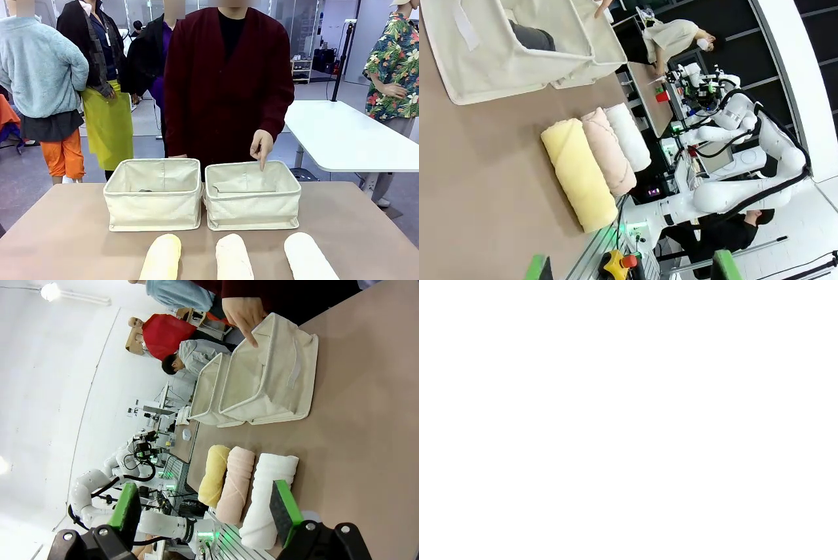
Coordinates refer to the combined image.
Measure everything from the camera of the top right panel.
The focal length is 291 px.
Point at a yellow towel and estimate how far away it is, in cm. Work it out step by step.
Position in the image: (579, 173)
Edge pixels: (557, 122), (601, 227)
Size in pixels = √((601 − 557)² + (227 − 122)²) = 114 px
True size ≈ 21.1 cm
Depth = focal length × true size ÷ size in pixels = 291 × 21.1 ÷ 114 = 53.9 cm
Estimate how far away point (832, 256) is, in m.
0.620
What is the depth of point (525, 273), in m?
0.385
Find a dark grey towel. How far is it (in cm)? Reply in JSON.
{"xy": [533, 37], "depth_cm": 45.5}
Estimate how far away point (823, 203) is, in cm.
328.4
